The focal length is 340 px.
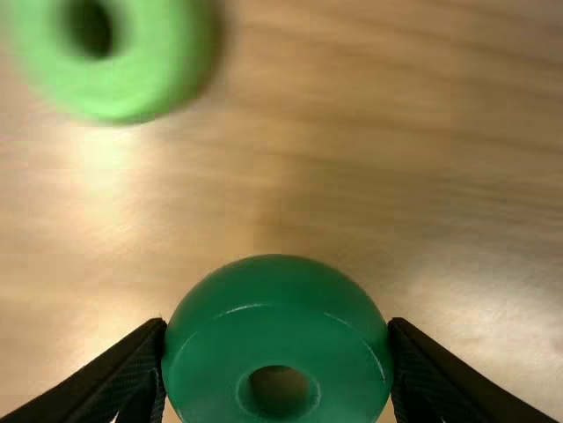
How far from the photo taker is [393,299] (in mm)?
144

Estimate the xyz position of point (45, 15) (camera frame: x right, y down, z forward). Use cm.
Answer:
(-5.9, -5.1, 8.7)

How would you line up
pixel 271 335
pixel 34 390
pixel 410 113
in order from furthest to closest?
pixel 34 390 → pixel 410 113 → pixel 271 335

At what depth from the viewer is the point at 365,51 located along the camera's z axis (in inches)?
4.21

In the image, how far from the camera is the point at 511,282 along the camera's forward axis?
5.53 inches

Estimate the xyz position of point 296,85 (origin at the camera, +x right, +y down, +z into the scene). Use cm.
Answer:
(0.7, -4.2, 11.2)

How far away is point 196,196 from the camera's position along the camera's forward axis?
12.8 cm

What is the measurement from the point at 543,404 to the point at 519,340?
0.045 metres

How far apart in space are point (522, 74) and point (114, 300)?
0.576 feet

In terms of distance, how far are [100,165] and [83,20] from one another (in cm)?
4.9

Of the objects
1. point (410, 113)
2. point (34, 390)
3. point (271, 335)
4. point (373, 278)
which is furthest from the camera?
point (34, 390)

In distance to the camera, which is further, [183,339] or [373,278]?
[373,278]

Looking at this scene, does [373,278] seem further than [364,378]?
Yes

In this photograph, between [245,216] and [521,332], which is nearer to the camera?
[245,216]

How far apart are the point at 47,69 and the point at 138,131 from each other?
3.2cm

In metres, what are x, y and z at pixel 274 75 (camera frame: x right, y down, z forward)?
(0.000, -0.045, 0.110)

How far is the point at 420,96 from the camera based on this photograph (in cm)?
11.2

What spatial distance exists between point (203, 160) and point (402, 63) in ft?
0.241

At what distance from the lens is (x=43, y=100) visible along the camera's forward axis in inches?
4.53

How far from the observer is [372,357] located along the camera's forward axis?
76mm

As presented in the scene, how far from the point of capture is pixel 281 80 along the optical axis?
111mm

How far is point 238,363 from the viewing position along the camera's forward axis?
0.251ft

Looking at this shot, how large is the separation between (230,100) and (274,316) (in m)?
0.074
